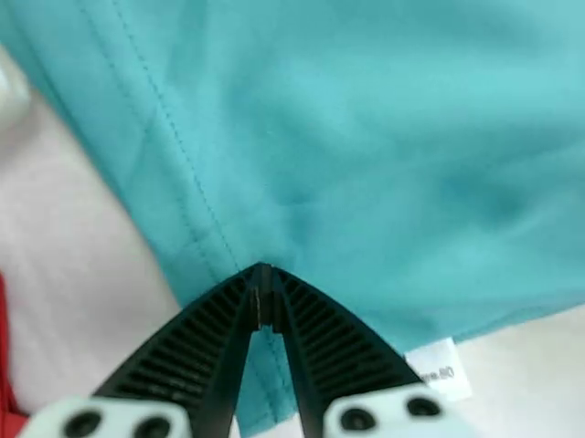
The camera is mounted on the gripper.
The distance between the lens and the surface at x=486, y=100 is 10.6 centimeters.
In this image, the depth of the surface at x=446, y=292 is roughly 12.1 centimeters.
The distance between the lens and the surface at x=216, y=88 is 10.7 centimeters.
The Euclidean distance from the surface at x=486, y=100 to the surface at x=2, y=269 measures 14.6 centimeters.
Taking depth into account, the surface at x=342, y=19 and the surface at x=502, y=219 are 7.0 centimeters apart.
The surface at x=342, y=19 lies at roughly 10.3 centimeters from the camera.
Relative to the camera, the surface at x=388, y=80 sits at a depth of 10.6 centimeters.
